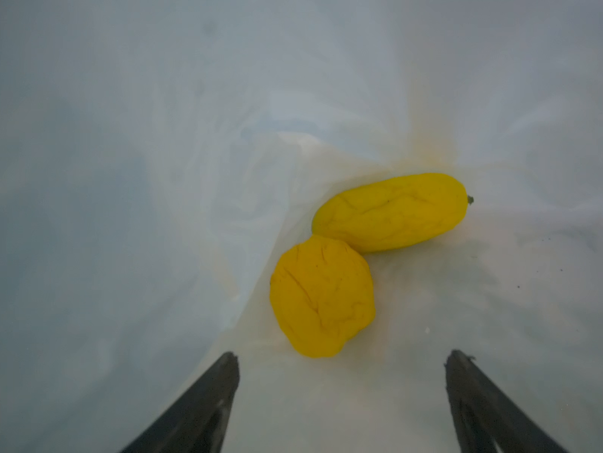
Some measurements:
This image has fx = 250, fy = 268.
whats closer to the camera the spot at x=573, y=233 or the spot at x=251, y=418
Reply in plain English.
The spot at x=573, y=233 is closer.
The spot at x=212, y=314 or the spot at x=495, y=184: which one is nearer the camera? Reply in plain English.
I'd say the spot at x=495, y=184.
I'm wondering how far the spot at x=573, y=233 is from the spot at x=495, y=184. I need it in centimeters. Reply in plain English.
It's about 5.8cm.
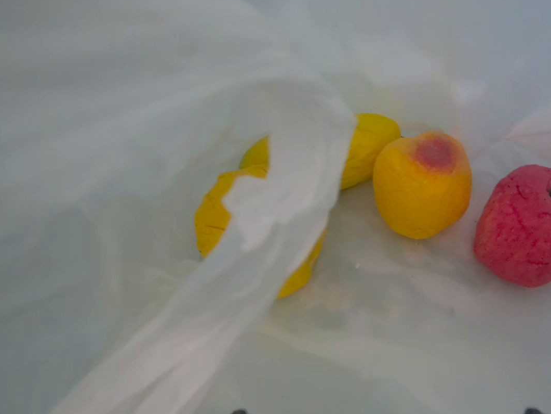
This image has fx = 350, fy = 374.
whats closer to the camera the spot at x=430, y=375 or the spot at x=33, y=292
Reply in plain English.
The spot at x=430, y=375 is closer.
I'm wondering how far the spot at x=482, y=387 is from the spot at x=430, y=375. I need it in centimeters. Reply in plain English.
It's about 3.0cm.
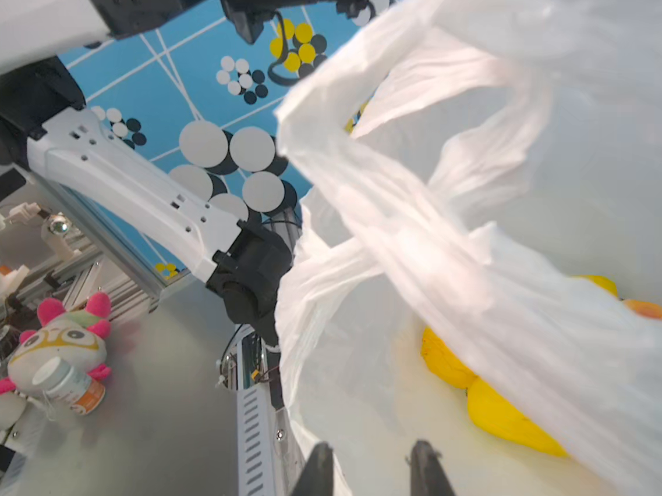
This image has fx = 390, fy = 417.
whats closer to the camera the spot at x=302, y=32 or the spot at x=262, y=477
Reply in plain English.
The spot at x=262, y=477 is closer.
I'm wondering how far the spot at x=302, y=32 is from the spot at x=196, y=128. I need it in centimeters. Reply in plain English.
It's about 23.0cm.
